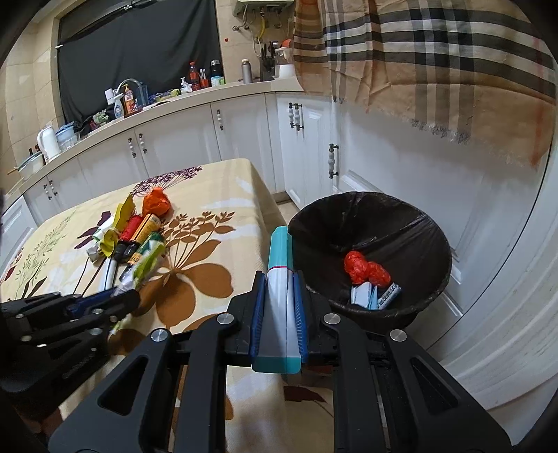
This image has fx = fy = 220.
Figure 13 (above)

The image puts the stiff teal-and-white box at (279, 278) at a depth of 11.0 cm.
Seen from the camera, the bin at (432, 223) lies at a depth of 30.8 cm.
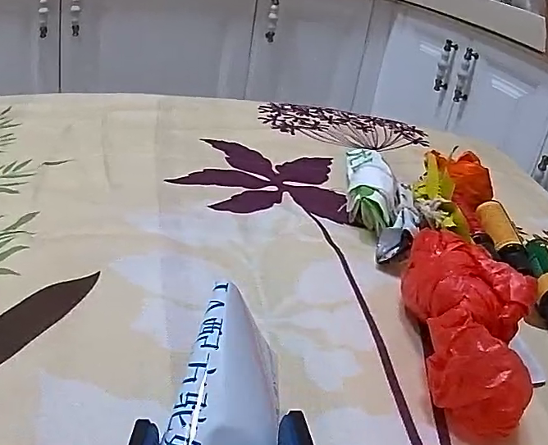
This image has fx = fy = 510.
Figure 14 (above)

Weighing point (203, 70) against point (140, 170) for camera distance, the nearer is point (140, 170).
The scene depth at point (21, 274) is 20.6 cm.
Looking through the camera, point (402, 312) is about 23.4 cm away.
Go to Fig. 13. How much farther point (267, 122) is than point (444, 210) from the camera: 78.7 cm.
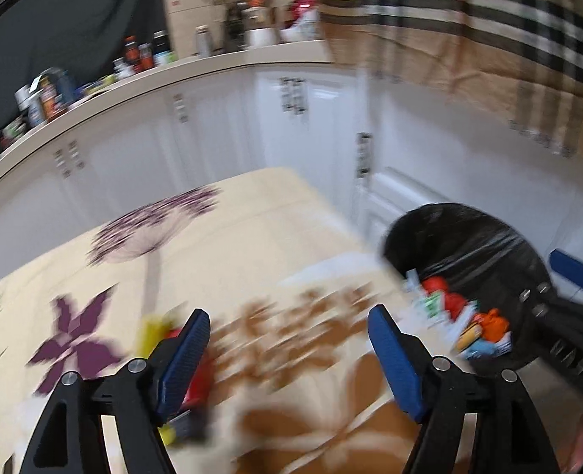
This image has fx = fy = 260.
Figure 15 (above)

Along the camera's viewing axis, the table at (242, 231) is 23.6 cm out.
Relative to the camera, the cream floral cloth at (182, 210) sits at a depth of 27.6 cm.
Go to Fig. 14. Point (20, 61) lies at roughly 99.2 cm from the camera.
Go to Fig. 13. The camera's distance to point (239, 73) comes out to 129.6 cm.
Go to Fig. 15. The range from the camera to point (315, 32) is 67.9 cm.
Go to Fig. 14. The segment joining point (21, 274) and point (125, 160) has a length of 13.7 cm.
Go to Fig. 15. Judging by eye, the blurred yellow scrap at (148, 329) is 13.2 cm from the camera.
